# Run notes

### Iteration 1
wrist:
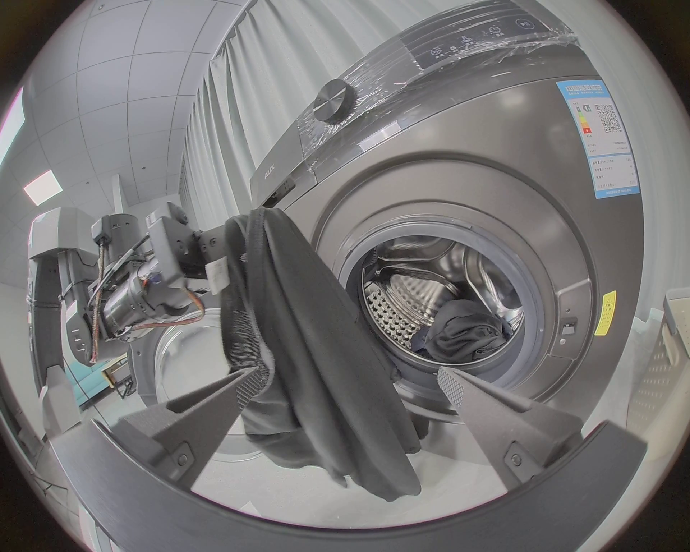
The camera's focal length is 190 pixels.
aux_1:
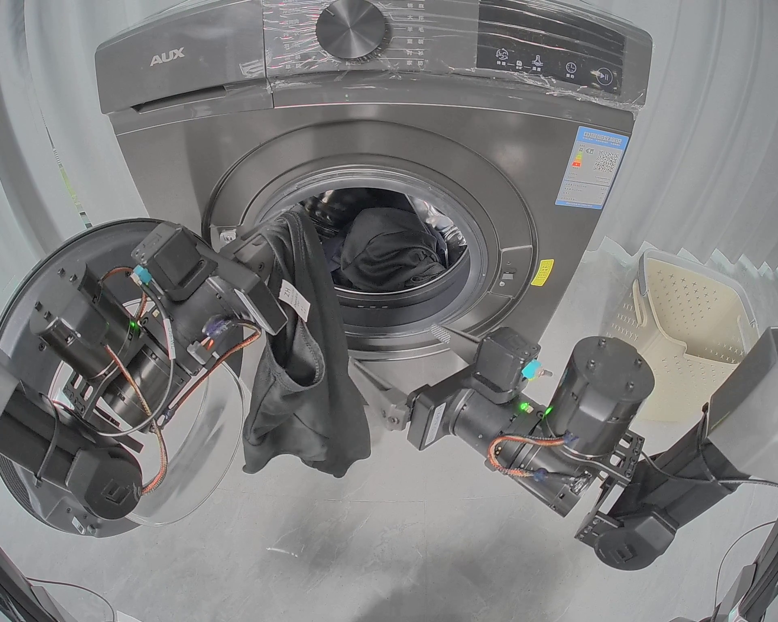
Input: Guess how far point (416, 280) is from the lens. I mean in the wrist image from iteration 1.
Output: Somewhere near 0.57 m.
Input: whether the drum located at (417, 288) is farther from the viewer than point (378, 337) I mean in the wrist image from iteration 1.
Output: yes

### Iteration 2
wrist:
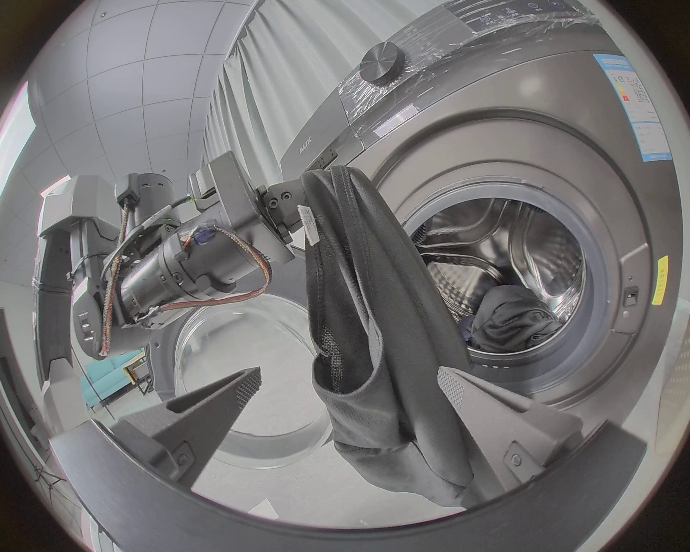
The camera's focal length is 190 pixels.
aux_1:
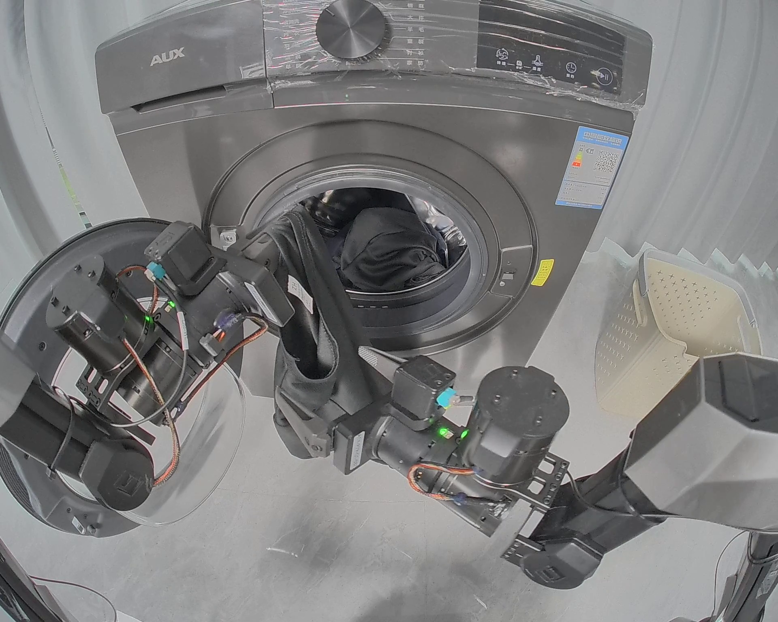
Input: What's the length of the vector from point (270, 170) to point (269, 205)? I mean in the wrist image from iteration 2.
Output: Best guess: 1.40 m.
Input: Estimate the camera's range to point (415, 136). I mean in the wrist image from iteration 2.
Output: Depth: 0.18 m.
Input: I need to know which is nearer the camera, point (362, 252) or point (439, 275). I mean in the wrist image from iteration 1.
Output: Point (362, 252).
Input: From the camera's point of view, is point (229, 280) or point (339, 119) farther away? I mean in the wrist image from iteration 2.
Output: point (339, 119)
